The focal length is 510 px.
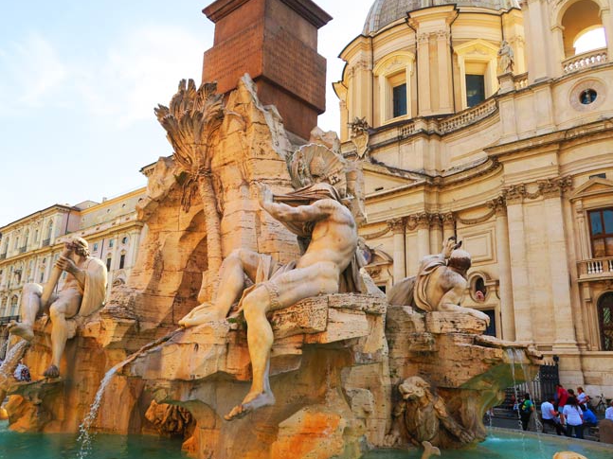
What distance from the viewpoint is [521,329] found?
19.4 metres

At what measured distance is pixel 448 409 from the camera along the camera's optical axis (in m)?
6.59

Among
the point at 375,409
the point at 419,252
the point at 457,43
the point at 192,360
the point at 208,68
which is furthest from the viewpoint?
the point at 457,43

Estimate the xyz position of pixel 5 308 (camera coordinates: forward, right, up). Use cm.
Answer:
(4448, -2662, -703)

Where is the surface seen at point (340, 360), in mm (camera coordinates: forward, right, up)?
(4880, 321, -1237)

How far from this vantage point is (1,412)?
24.5ft

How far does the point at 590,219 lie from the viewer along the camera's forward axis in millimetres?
19271

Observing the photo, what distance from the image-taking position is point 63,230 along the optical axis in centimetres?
4259

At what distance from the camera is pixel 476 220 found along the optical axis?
2324 centimetres

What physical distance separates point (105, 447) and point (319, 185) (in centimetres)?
392

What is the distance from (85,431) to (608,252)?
18479 mm

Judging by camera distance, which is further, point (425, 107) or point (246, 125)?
point (425, 107)

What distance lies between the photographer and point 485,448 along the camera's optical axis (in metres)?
7.09

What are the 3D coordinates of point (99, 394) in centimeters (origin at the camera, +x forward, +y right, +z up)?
(521, -213, -170)

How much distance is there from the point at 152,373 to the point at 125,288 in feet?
9.48

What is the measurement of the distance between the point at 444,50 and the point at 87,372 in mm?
27345

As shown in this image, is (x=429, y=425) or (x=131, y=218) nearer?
(x=429, y=425)

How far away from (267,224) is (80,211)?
4217 cm

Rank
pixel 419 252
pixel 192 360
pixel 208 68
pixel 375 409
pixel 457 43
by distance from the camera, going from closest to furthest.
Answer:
1. pixel 192 360
2. pixel 375 409
3. pixel 208 68
4. pixel 419 252
5. pixel 457 43

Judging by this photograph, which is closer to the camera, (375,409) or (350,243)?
(350,243)

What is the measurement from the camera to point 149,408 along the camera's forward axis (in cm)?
674

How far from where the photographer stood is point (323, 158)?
606 centimetres

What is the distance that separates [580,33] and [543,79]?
5186 mm
